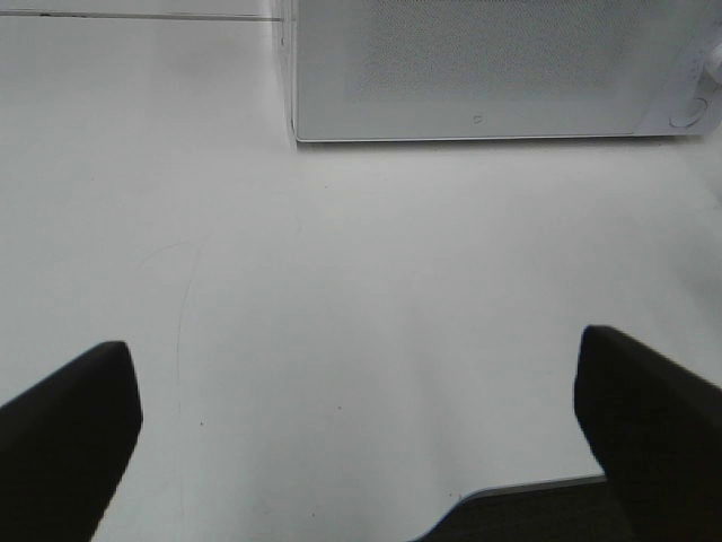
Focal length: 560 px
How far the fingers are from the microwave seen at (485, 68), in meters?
0.432 meters.

